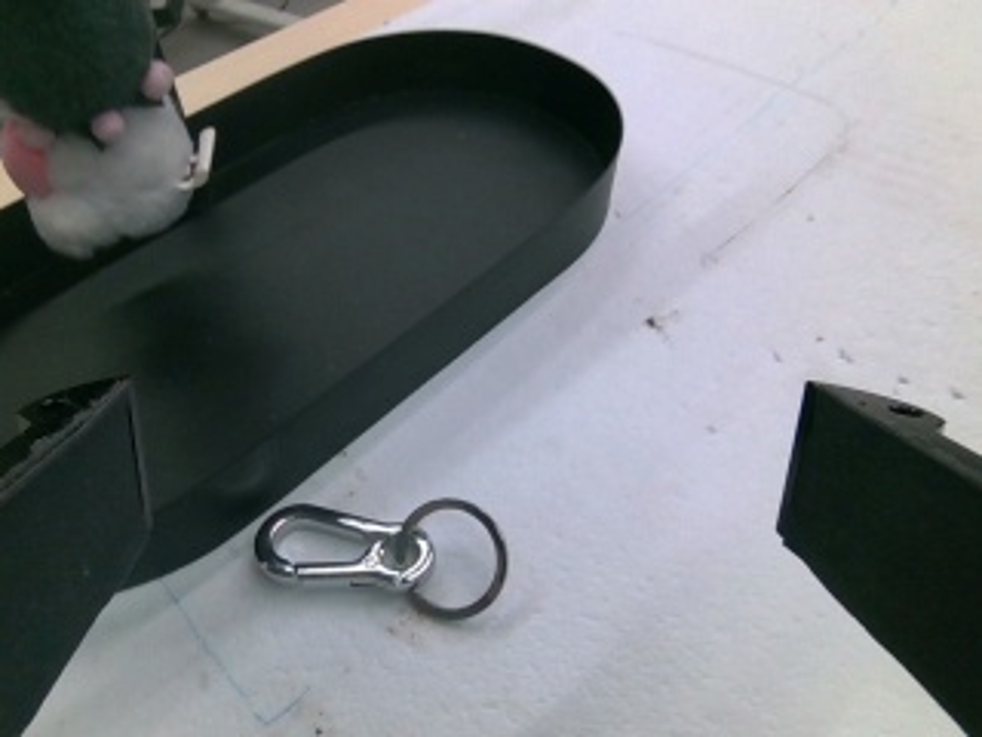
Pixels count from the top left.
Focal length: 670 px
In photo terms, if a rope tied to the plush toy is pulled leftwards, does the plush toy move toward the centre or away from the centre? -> away from the centre
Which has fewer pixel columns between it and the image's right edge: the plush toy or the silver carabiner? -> the silver carabiner
